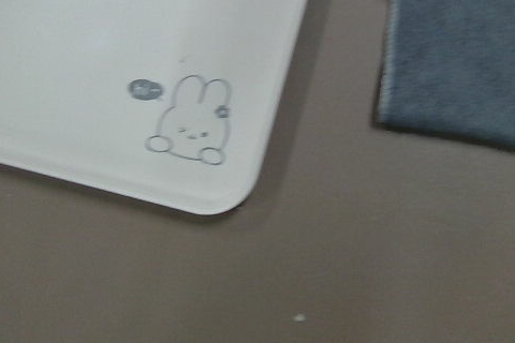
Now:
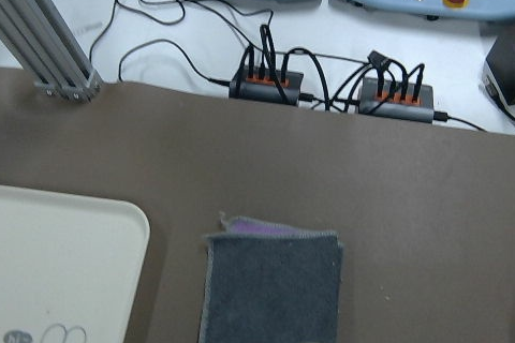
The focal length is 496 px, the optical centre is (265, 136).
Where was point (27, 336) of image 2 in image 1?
[156, 86]
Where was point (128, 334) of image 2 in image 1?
[283, 92]
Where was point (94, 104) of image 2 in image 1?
out of view
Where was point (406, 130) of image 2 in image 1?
out of view
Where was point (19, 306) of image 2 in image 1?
[146, 51]
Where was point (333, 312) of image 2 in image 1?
out of view
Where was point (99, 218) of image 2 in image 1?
out of view
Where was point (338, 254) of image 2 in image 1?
out of view
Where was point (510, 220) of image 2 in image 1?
out of view
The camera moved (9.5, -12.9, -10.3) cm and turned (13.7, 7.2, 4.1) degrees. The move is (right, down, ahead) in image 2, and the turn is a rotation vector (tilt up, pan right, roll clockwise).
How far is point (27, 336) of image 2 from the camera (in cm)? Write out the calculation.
Same point in image 1: (156, 86)
Lens distortion: small
Corrected for the turn = (156, 86) rotated by (-13.7, -7.2, -4.1) degrees = (88, 216)
Shift in y = 216 - 336 = -120 px
Pixels from centre = 216 - 136 = 80 px
Depth = (focal length * move down - pixels from centre * move ahead) / shift = (496 * (-12.9) - 80 * (-10.3)) / (-120) = (-6398.4 - (-824)) / (-120) = -5574.4 / (-120) = 46.5 cm
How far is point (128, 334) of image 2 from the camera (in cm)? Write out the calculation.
Same point in image 1: (283, 92)
Lens distortion: small
Corrected for the turn = (283, 92) rotated by (-13.7, -7.2, -4.1) degrees = (221, 212)
Shift in y = 212 - 334 = -122 px
Pixels from centre = 212 - 136 = 76 px
Depth = (focal length * move down - pixels from centre * move ahead) / shift = (496 * (-12.9) - 76 * (-10.3)) / (-122) = (-6398.4 - (-782.8)) / (-122) = -5615.6 / (-122) = 46.0 cm
